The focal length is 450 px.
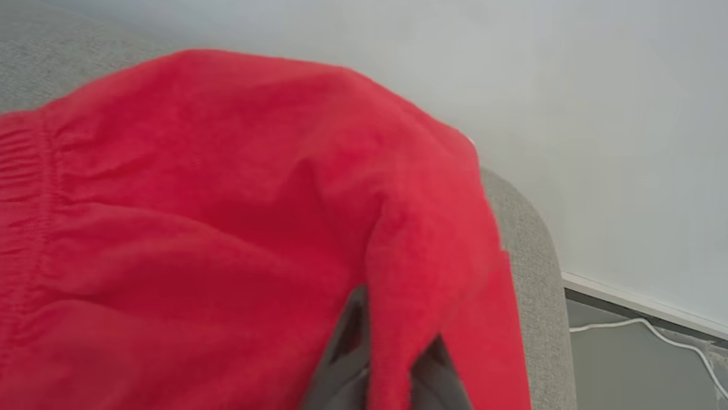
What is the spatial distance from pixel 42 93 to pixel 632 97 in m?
0.416

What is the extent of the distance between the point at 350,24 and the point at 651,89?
0.856 feet

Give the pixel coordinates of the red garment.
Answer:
[183, 242]

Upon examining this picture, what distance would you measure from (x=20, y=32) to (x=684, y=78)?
0.433 m

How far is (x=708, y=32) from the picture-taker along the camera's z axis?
33.4 cm

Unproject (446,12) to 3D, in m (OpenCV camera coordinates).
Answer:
(0.066, -0.150, 0.376)

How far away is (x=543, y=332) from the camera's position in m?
0.240

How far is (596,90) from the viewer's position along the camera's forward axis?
0.396m

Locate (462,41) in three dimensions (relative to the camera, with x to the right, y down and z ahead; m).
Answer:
(0.083, -0.134, 0.392)

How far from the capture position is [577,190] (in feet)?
1.621

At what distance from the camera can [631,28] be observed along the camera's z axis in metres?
0.349

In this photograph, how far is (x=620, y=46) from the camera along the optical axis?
36.2 centimetres

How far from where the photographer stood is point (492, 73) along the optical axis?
409 mm

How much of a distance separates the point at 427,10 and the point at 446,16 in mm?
16

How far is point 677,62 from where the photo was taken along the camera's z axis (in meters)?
0.358
